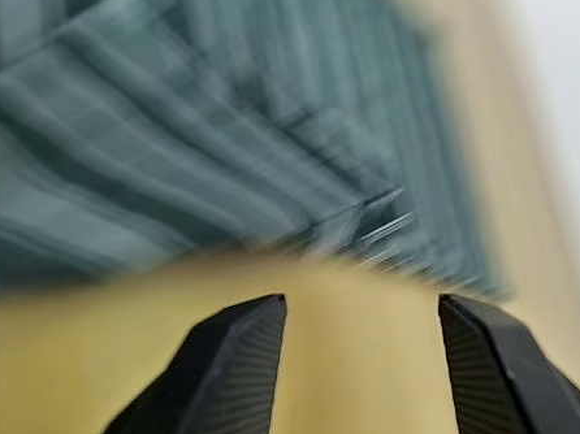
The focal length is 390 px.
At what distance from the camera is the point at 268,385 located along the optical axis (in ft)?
0.277

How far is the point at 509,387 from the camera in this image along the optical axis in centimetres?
5.7

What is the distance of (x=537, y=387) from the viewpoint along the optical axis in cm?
5.6

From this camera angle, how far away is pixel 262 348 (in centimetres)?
8.0

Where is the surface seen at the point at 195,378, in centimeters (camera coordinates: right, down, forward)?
(-1.5, 2.6, 6.1)

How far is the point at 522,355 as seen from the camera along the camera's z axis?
0.061 meters

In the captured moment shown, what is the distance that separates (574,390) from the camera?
0.183ft

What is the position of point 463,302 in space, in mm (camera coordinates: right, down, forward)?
(37, 18, 81)

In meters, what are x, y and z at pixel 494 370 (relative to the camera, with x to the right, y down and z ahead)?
(0.034, 0.025, 0.061)

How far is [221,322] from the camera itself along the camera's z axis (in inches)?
2.90

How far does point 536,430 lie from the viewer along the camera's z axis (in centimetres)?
5.1

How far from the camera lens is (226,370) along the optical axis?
63mm
